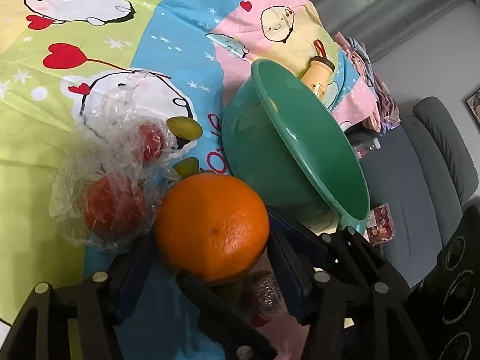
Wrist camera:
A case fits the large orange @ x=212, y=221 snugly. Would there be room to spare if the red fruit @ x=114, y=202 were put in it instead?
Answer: yes
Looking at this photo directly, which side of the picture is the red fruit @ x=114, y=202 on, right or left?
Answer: left
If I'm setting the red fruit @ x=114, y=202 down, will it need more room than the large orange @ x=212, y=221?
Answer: no
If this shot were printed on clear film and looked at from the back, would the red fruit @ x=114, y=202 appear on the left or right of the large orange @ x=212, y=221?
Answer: right
